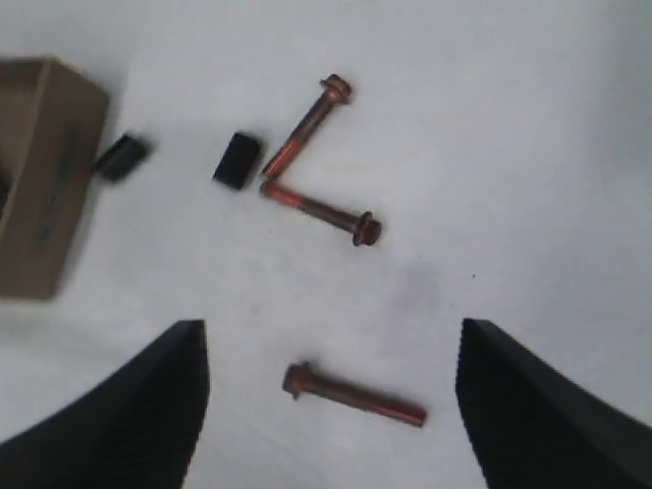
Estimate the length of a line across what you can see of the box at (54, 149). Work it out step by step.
Real size: about 13.3 cm
Edge pixels: (54, 59), (54, 291)
Size in pixels = 291 - 59 = 232 px
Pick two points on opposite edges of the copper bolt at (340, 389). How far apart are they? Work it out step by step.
Real size: about 7.1 cm
Edge pixels: (284, 377), (422, 408)
Size in pixels = sqrt((422 - 284)^2 + (408 - 377)^2) = 141 px
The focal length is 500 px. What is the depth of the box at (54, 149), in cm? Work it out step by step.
Distance from the camera = focal length * real size / size in pixels = 500 * 13.3 / 232 = 28.7 cm
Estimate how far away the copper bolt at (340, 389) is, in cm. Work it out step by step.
Distance from the camera = focal length * real size / size in pixels = 500 * 7.1 / 141 = 25.2 cm
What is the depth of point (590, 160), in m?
0.259
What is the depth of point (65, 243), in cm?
30.2
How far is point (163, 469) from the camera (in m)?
0.092
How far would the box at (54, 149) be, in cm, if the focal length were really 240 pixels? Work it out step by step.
Distance from the camera = focal length * real size / size in pixels = 240 * 13.3 / 232 = 13.8 cm
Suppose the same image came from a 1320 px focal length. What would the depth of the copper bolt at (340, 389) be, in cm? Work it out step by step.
Distance from the camera = focal length * real size / size in pixels = 1320 * 7.1 / 141 = 66.5 cm
